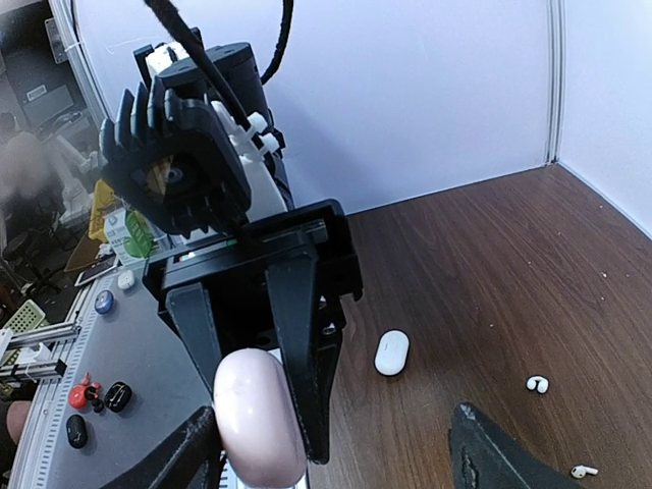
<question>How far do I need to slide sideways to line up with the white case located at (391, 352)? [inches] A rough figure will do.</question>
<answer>3 inches to the right</answer>
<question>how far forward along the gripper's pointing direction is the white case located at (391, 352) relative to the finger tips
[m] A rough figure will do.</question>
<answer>0.28 meters</answer>
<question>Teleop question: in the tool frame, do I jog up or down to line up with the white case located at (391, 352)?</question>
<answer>down</answer>
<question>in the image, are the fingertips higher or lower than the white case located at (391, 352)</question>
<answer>lower</answer>
